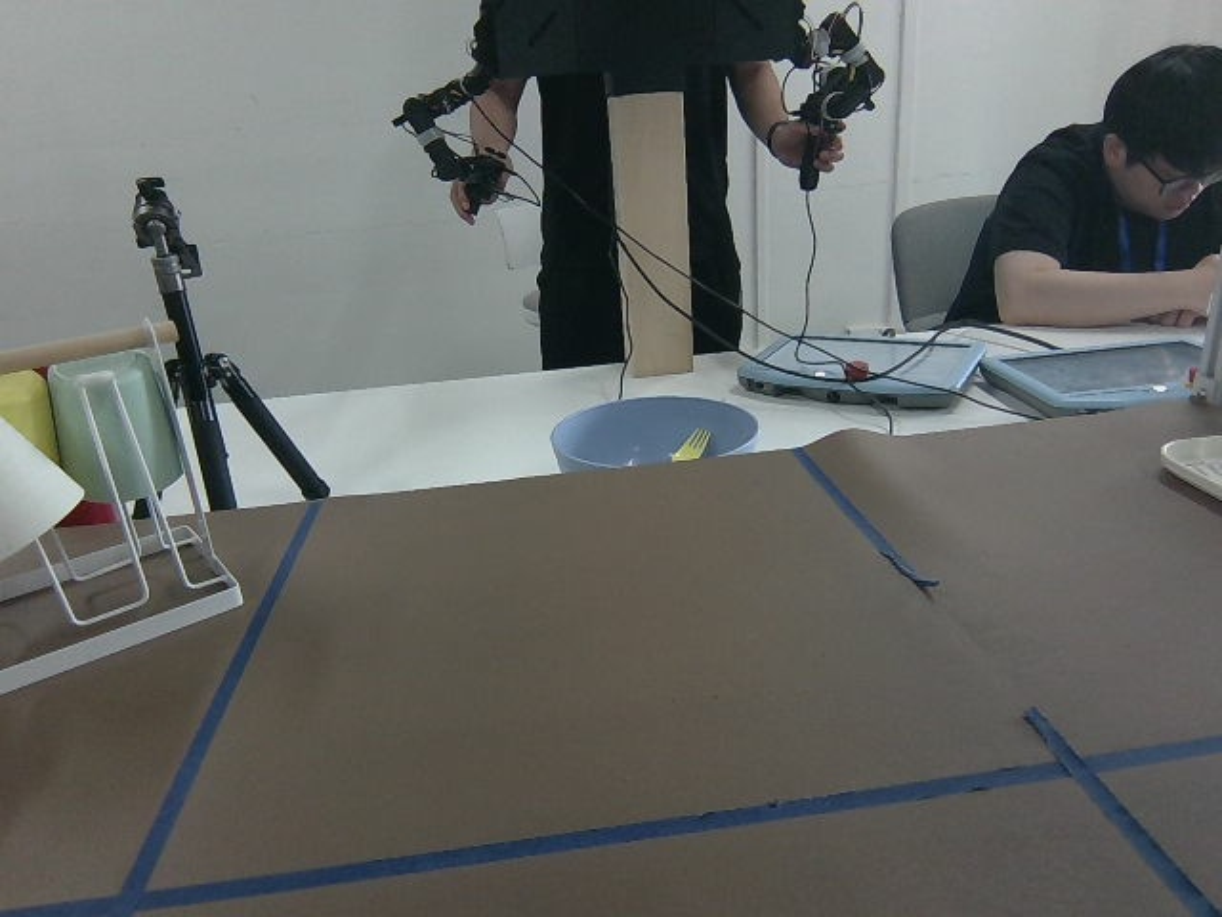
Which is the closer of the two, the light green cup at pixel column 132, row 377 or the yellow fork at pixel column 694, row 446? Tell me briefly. It's the light green cup.
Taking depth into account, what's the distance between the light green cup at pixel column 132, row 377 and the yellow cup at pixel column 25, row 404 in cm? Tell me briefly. Roughly 6 cm in a straight line.
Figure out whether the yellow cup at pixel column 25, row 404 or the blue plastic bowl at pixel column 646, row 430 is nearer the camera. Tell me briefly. Closer: the yellow cup
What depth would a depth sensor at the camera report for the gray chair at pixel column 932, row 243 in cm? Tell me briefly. It's 189 cm away.
